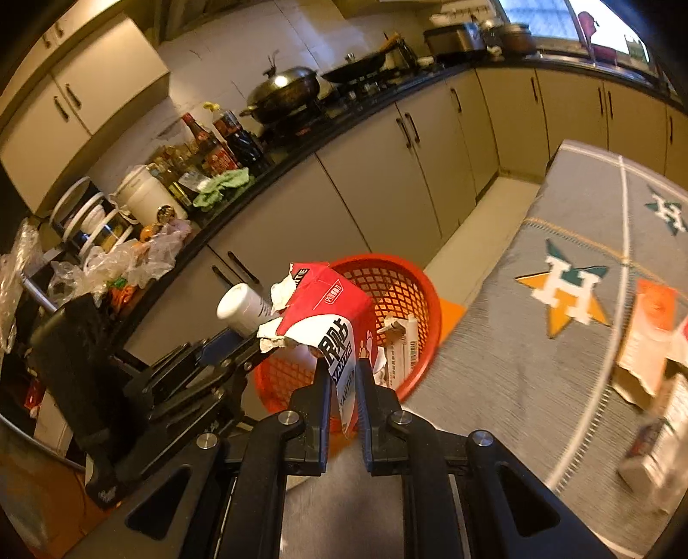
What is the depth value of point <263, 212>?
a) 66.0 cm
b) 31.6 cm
a)
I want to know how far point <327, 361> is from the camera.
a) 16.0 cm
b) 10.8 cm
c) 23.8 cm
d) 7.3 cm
b)
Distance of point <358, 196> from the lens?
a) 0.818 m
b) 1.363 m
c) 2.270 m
a)
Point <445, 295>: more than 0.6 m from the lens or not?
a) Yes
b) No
a)
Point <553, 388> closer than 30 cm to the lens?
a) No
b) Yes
b)
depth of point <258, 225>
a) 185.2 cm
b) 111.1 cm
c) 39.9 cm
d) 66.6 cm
d)
